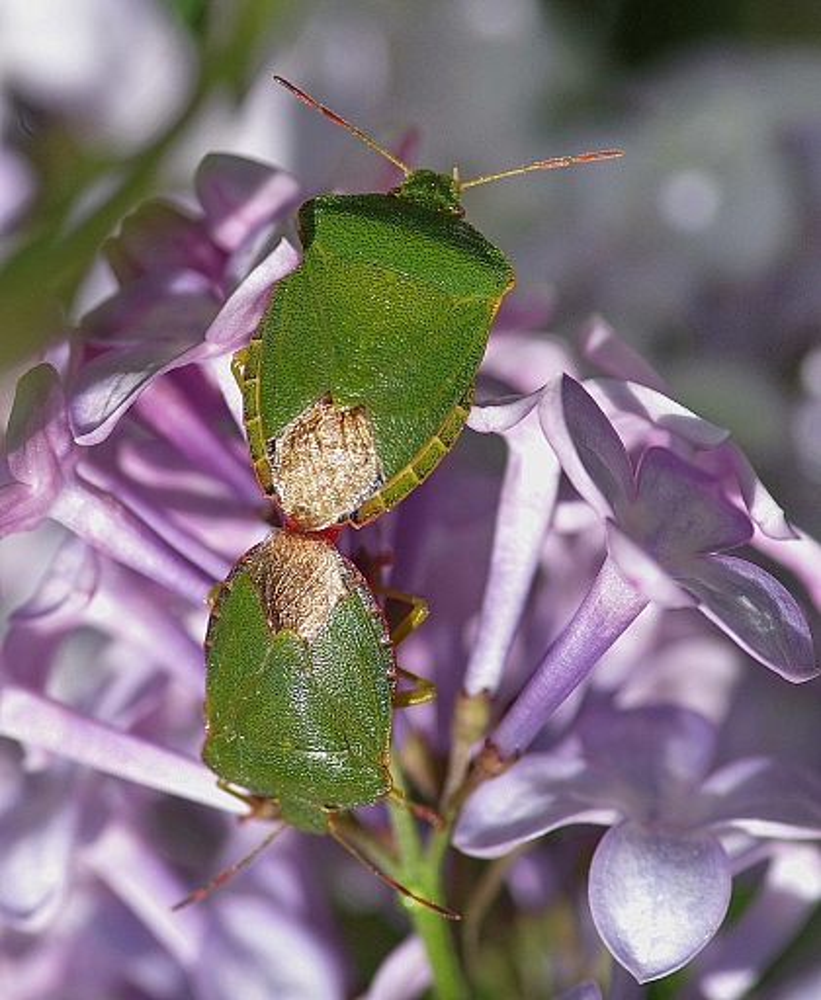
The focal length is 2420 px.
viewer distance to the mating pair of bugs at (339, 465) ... 8.4 centimeters
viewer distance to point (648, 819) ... 8.6 centimeters
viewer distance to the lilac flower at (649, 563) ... 7.7 centimeters
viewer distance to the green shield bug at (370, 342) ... 8.4 centimeters
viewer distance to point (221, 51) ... 10.3 centimeters
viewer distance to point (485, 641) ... 8.9 centimeters
